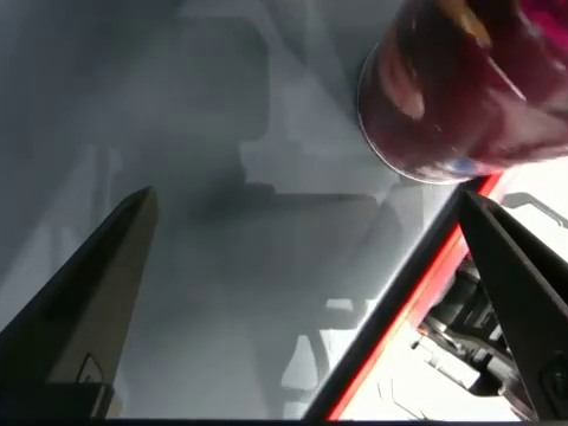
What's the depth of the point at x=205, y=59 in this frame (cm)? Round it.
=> It's about 16 centimeters away.
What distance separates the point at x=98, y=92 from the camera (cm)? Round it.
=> The camera is 17 centimeters from the point at x=98, y=92.
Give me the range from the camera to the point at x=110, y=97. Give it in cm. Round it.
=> I'd estimate 17 centimeters.
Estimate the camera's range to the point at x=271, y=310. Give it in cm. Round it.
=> Around 16 centimeters.
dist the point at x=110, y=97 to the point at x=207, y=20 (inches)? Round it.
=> Around 2 inches.
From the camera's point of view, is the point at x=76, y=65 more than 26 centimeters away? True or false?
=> False.
